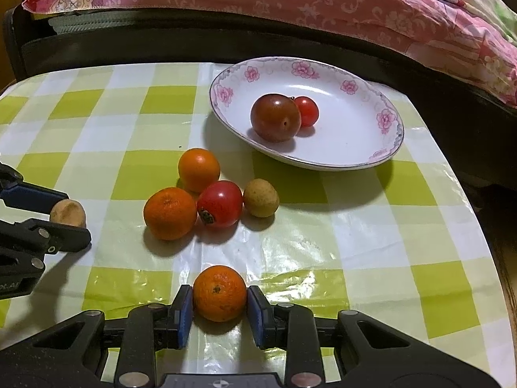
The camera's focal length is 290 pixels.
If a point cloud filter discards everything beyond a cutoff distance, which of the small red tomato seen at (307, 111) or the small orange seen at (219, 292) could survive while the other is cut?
The small orange.

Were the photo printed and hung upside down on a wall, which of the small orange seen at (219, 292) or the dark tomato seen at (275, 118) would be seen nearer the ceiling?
The small orange.

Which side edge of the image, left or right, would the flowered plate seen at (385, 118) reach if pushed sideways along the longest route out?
Left.

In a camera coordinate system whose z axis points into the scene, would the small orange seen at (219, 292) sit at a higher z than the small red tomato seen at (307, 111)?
No.

